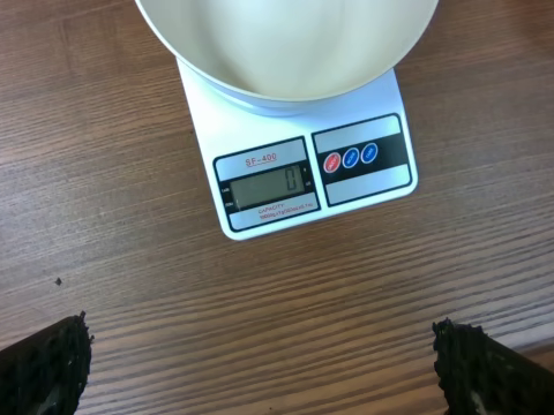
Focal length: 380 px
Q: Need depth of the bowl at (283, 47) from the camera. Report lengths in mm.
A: approx. 254 millimeters
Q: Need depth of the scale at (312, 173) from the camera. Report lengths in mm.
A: approx. 273 millimeters
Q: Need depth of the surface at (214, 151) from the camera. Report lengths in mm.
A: approx. 264 millimeters
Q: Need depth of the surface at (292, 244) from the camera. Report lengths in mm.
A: approx. 290 millimeters
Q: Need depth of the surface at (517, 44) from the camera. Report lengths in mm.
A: approx. 311 millimeters
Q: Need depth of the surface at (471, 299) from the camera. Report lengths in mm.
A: approx. 304 millimeters
